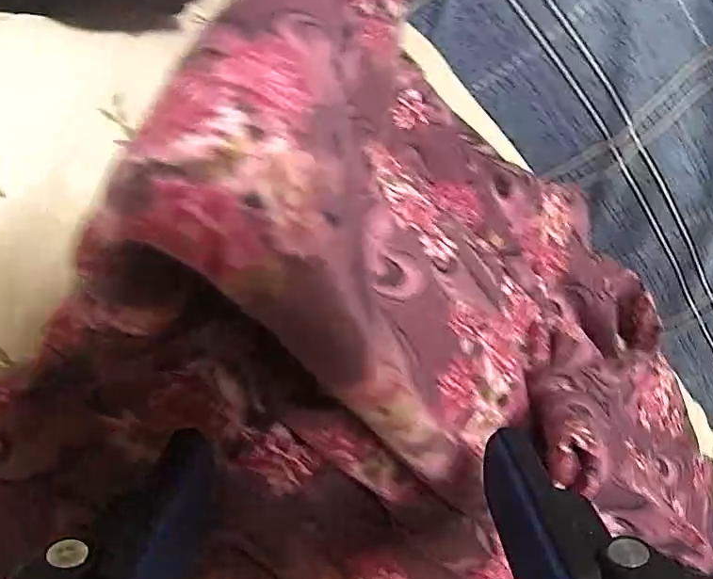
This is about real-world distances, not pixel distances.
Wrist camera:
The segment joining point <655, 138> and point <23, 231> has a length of 32.0 centimeters.
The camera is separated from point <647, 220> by 33.8 centimeters.
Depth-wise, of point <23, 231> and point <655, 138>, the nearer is point <23, 231>.
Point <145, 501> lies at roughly 8.6 centimeters from the camera.
